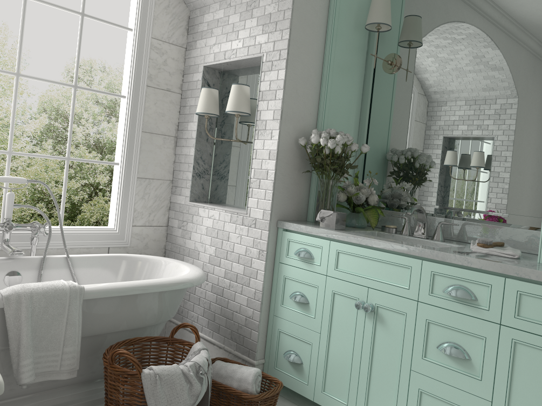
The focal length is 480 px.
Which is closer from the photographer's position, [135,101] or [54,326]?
[54,326]

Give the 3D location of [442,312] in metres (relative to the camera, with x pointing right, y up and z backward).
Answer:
(0.84, -0.53, -2.36)

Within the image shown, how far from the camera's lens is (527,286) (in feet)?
6.85

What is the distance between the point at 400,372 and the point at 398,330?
21 centimetres

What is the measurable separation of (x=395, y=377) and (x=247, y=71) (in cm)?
237

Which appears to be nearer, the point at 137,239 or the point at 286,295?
the point at 286,295

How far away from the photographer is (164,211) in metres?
3.98

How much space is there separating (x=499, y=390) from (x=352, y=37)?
2448 mm

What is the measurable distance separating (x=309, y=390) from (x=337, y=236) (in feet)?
3.14

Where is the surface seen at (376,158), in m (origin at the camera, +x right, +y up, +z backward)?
(0.78, 0.33, -3.50)

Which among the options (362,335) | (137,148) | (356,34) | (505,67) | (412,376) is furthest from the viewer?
(137,148)

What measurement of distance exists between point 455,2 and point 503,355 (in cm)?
222

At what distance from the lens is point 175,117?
12.9 ft

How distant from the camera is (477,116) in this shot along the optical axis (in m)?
2.98

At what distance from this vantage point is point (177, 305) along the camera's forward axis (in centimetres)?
301

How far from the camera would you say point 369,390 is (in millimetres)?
2646

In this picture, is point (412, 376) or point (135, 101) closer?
point (412, 376)

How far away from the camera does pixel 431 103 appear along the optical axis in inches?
126

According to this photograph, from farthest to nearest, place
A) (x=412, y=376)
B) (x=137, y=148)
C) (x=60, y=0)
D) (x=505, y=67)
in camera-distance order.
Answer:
(x=60, y=0), (x=137, y=148), (x=505, y=67), (x=412, y=376)

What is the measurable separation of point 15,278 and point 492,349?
2684 millimetres

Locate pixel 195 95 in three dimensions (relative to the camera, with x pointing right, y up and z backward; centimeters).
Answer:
(-61, 87, -381)

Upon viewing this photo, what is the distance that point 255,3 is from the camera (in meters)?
3.33

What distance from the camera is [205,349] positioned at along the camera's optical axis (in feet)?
8.37
